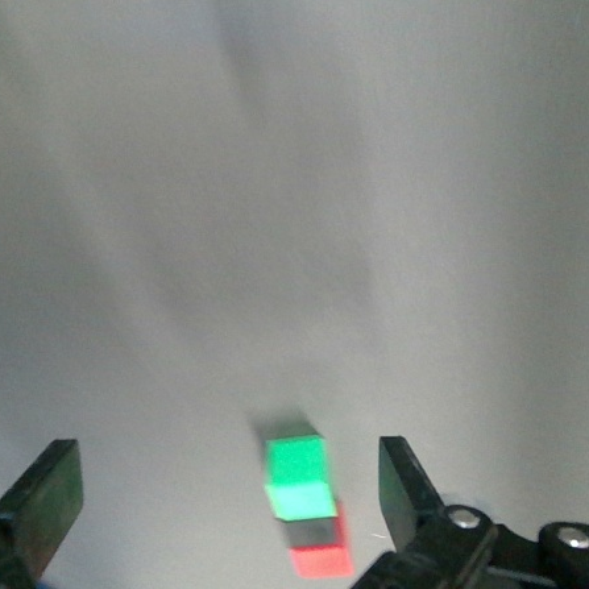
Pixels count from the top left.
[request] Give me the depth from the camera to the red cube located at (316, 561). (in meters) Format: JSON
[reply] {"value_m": 0.374}
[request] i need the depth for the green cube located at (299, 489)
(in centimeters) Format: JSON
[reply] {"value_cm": 29.9}
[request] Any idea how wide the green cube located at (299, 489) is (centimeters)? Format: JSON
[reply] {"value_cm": 3.7}
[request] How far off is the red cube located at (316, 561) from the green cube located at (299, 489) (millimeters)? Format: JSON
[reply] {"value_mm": 115}
